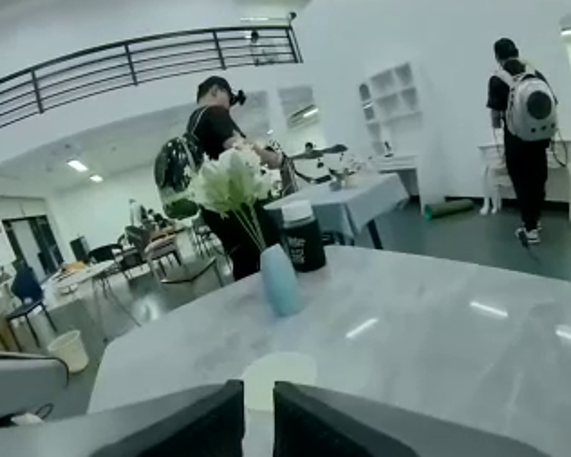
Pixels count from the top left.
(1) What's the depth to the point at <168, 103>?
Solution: roughly 377.8 cm
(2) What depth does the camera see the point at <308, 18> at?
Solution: roughly 416.2 cm
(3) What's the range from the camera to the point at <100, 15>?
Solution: roughly 316.3 cm
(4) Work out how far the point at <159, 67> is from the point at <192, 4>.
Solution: roughly 144.9 cm
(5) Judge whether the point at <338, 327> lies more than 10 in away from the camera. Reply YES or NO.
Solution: YES
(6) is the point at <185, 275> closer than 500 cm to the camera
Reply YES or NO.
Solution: YES
